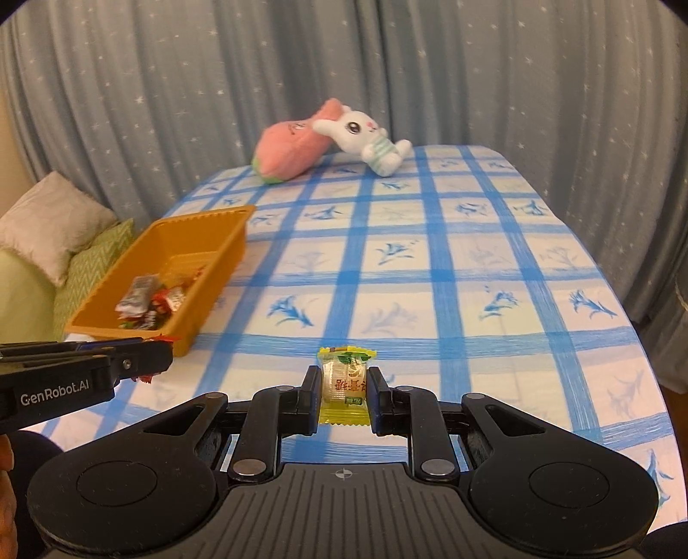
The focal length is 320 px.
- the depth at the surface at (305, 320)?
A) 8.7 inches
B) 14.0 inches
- B
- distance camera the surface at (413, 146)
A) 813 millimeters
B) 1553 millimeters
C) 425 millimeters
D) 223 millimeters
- A
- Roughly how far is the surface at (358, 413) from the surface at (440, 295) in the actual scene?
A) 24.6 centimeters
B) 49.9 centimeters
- A
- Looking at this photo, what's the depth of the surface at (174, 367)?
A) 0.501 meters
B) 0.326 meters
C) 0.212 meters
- B
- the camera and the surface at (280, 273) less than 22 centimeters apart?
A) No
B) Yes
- A
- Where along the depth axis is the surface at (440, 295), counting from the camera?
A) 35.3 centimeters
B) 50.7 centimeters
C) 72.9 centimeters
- A
